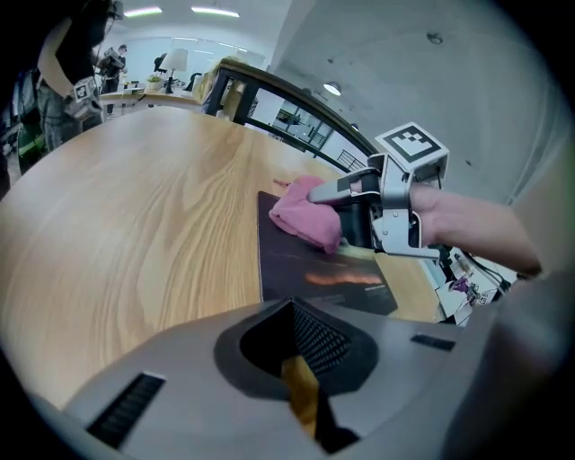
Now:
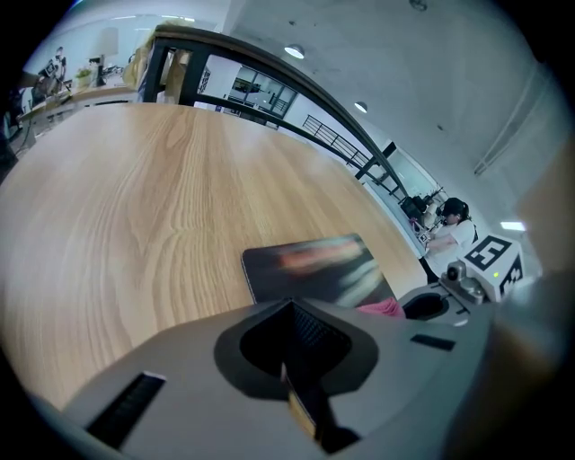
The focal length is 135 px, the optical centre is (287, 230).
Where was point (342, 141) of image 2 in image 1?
hidden
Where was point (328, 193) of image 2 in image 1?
hidden
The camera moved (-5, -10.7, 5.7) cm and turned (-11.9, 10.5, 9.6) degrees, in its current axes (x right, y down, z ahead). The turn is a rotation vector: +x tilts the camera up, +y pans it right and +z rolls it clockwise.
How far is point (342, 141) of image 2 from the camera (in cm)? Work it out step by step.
In image 1: hidden, so can't triangulate
Estimated depth ≈ 505.9 cm
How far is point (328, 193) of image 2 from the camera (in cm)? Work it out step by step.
In image 1: hidden, so can't triangulate
Estimated depth ≈ 30.2 cm
